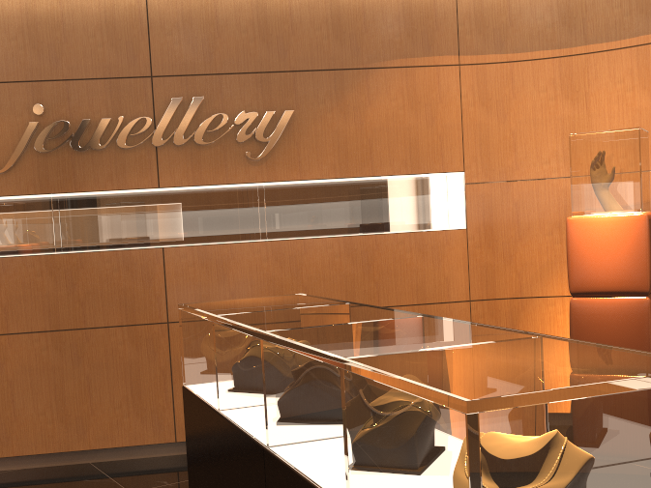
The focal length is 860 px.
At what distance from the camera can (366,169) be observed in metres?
6.03

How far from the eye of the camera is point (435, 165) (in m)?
6.12

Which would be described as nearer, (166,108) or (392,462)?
(392,462)

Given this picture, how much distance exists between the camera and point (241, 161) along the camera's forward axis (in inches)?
231

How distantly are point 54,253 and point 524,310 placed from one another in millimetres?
3303

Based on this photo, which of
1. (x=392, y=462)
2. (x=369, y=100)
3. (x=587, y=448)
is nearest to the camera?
(x=587, y=448)

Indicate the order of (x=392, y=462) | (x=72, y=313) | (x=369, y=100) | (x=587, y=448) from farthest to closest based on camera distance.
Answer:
(x=369, y=100), (x=72, y=313), (x=392, y=462), (x=587, y=448)

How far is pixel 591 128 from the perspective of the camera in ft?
19.9

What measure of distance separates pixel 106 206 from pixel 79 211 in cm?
18

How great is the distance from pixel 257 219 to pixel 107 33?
1.59 metres

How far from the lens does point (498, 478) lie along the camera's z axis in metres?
1.56

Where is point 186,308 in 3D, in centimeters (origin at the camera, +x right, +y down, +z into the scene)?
(-61, 28, 370)

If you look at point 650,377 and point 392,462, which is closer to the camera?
point 650,377

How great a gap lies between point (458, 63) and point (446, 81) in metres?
0.16

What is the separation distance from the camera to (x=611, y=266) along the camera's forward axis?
5.23 metres

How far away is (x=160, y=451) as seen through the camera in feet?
19.2

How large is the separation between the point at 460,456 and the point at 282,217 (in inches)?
175

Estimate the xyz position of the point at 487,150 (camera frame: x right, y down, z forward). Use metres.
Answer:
(1.14, -0.66, 6.18)

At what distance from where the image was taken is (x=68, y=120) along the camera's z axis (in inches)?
222

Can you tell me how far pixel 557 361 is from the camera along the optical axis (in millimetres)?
1890

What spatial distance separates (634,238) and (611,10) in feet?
5.70

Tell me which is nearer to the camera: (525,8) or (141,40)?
(141,40)

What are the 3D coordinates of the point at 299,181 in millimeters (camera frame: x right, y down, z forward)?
(-182, -433, 5942)
